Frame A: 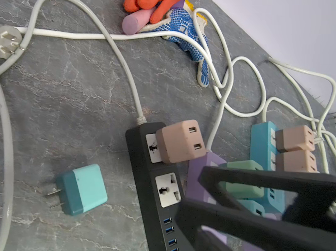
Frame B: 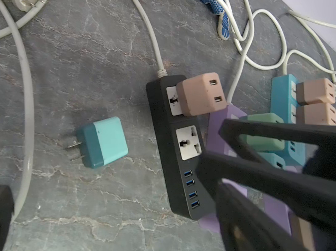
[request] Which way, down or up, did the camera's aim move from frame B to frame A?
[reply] up
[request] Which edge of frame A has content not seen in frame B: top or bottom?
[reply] top
